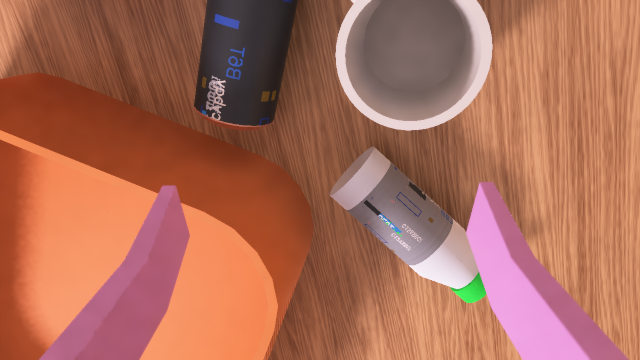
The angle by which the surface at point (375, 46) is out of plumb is 90°.
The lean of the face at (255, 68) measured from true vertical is 54°.
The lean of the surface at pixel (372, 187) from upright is 67°.
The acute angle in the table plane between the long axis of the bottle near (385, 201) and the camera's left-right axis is 41°.
